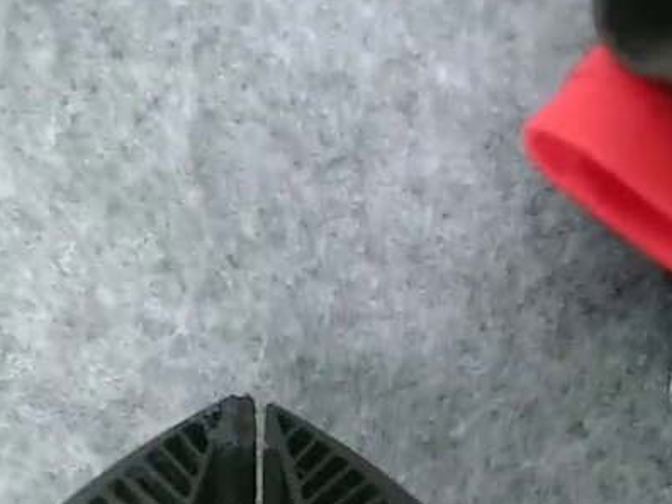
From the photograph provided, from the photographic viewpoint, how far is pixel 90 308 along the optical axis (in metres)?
0.138

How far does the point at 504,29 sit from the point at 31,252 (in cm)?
9.9

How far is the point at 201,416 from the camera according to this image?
0.394 feet

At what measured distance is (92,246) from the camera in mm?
140

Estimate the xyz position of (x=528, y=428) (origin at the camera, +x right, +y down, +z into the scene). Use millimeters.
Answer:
(35, 32, 139)

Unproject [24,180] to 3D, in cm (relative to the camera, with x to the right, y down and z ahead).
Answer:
(-5.8, -1.3, 14.1)

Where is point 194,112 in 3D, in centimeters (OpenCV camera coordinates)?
(-2.7, -2.6, 14.5)

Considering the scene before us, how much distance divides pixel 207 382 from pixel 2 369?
3.7 centimetres

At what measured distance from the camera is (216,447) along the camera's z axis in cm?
11.4

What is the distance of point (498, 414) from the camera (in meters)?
0.139

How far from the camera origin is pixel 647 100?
0.110 m

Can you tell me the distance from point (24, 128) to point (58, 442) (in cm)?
5.8

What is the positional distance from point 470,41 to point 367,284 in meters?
0.051

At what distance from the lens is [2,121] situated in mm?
143

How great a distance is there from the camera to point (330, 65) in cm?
14.8

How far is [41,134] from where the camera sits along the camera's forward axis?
14.3 cm

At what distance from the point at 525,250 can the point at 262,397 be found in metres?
0.056
